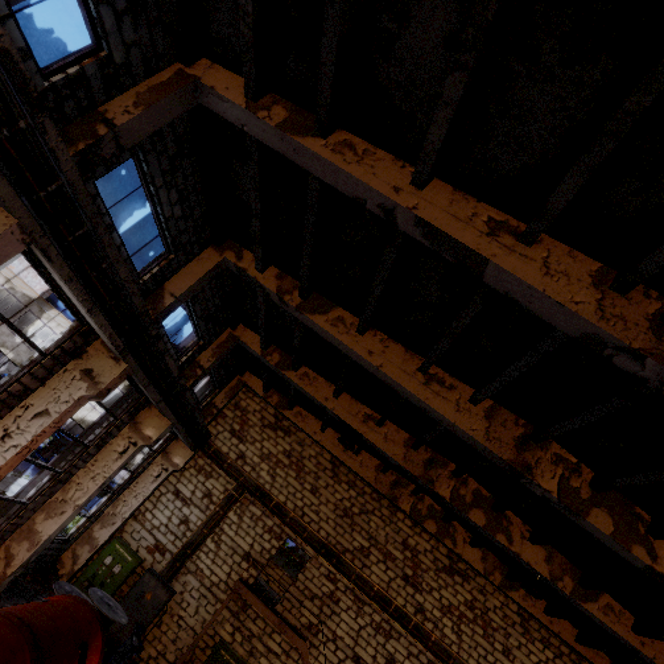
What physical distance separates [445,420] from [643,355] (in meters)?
4.69

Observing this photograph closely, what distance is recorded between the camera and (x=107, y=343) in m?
8.68

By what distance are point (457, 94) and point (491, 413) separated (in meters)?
6.83

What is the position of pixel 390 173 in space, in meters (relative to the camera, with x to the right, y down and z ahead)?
(0.83, -2.31, 6.45)

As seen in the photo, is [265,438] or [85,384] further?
[265,438]

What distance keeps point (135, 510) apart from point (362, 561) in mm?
9059

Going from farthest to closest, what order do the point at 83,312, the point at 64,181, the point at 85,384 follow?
the point at 85,384 → the point at 83,312 → the point at 64,181

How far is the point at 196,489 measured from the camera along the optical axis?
16482 mm

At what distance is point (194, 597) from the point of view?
48.2 feet

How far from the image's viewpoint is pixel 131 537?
15.3m

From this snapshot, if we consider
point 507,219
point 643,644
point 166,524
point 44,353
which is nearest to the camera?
point 507,219

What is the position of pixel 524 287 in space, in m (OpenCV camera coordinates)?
(2.54, -0.58, 5.84)

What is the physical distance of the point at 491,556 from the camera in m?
16.4

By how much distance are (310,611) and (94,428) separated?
10235 mm

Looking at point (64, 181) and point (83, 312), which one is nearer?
point (64, 181)

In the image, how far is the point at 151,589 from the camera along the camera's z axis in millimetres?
14191

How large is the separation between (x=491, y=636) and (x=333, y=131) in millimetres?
17834

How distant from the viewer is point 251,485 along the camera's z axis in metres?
16.8

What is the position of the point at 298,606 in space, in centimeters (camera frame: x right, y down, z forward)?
(-124, 1019, 1501)

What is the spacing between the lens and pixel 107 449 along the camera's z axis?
12397mm

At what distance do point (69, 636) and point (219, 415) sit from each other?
10849mm

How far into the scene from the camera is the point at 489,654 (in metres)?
15.1

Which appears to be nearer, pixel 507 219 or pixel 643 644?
pixel 507 219
